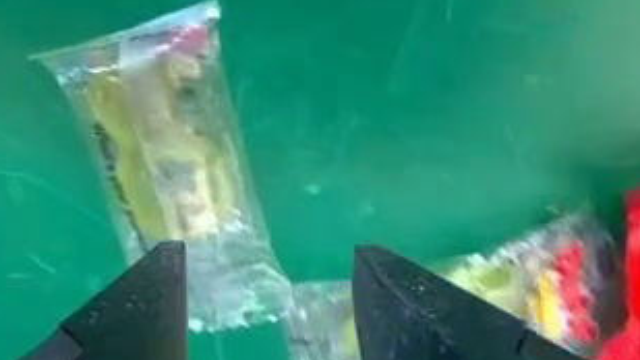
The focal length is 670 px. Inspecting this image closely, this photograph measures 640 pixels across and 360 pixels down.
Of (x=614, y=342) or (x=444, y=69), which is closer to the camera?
(x=444, y=69)

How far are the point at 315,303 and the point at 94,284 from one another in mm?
54

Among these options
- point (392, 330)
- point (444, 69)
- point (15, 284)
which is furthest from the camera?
point (15, 284)

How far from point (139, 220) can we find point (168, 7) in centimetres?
4.9

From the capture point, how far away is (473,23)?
5.33 inches

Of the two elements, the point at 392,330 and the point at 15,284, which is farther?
the point at 15,284

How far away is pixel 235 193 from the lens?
0.487 feet

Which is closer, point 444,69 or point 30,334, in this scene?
point 444,69

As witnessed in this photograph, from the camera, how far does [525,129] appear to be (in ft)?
0.477

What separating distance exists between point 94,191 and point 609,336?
11.9 cm

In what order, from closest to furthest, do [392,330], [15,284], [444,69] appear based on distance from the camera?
1. [392,330]
2. [444,69]
3. [15,284]

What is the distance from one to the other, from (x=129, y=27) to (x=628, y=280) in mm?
117

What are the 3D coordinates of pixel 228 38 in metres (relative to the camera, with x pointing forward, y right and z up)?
(0.134, -0.019, 0.029)

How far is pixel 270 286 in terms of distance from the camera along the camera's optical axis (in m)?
0.160

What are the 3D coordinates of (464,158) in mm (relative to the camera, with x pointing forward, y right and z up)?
(148, 30, 5)

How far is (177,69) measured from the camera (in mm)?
134

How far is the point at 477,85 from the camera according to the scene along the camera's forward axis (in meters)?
0.141

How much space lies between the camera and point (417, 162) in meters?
0.148

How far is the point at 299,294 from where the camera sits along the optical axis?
161mm

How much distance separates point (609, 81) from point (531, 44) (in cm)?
1.8

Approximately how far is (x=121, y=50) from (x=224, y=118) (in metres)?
0.026

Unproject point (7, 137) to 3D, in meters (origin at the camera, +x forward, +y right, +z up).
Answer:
(0.142, -0.070, 0.009)

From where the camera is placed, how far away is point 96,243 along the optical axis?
0.154 m
